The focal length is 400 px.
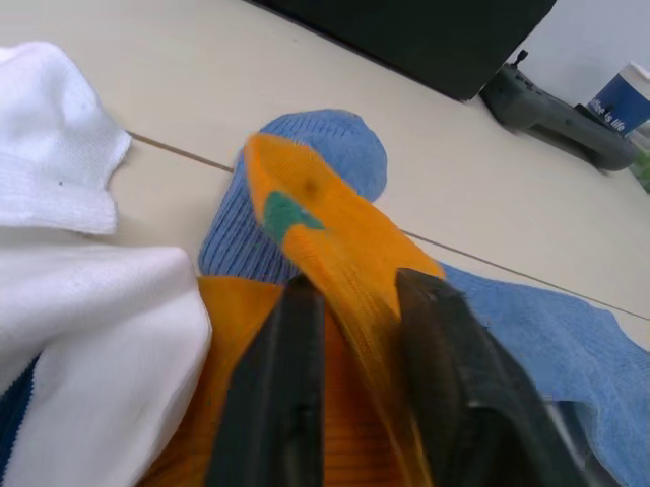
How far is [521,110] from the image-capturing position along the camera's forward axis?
1.306 ft

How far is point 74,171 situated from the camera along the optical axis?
13.4cm

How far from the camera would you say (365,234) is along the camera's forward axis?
14.0 centimetres

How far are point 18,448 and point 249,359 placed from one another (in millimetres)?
50

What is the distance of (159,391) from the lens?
0.090 meters

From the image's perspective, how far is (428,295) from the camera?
7.6 cm

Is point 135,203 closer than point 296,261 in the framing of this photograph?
No

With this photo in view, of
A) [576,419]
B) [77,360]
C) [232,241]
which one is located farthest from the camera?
[576,419]

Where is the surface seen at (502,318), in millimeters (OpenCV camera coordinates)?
(85, 36, 191)

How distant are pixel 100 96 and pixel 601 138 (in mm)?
512

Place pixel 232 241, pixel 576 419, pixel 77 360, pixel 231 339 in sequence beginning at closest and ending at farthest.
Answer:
pixel 77 360, pixel 231 339, pixel 232 241, pixel 576 419

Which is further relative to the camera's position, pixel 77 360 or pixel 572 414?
pixel 572 414

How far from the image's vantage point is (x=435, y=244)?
0.748ft

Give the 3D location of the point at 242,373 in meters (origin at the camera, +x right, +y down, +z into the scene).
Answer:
(-0.014, 0.022, 0.067)

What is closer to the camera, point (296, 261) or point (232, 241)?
point (296, 261)

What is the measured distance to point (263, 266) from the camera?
0.438ft

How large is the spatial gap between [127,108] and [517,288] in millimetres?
217

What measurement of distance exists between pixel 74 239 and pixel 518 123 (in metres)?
0.418

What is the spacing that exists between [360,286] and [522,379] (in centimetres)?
3.6

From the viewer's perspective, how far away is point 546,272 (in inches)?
10.56

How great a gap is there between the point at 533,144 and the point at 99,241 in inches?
17.63

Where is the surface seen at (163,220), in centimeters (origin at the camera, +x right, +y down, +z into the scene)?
(-6.2, -0.8, 15.2)

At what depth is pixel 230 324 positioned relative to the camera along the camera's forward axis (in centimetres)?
11.2
